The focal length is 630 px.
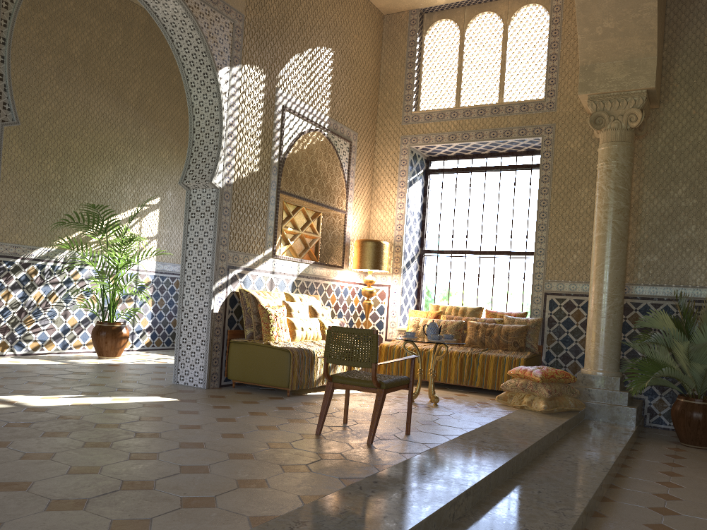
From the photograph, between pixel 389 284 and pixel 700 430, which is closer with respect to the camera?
pixel 700 430

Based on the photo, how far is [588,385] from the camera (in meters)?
10.6

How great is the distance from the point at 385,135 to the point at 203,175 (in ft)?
18.1

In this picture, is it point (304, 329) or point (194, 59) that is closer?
point (194, 59)

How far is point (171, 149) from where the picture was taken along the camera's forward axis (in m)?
15.7

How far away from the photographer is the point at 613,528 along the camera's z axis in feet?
17.7

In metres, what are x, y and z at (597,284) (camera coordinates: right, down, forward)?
(4.19, 0.34, 10.78)

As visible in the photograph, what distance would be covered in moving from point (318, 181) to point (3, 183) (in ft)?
19.6

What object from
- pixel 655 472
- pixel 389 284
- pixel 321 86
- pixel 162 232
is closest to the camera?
pixel 655 472

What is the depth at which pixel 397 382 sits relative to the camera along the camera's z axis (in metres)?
6.91

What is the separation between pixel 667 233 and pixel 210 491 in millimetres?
9616

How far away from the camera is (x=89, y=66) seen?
13574 millimetres

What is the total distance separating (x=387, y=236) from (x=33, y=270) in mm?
7299

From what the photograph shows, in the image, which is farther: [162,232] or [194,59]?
[162,232]

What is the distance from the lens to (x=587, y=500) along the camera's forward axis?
5594 millimetres

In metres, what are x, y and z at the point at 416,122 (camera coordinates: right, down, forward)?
(1.36, -3.08, 13.74)

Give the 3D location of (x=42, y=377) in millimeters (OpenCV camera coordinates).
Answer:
(-4838, 1743, 9608)

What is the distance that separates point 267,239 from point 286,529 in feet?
24.0

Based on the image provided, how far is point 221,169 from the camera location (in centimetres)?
975

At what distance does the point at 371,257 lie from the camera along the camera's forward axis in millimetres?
12728

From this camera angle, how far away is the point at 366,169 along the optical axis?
45.5ft

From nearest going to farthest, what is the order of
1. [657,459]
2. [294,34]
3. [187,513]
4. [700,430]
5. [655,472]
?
[187,513] → [655,472] → [657,459] → [700,430] → [294,34]

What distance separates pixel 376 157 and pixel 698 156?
20.8 feet
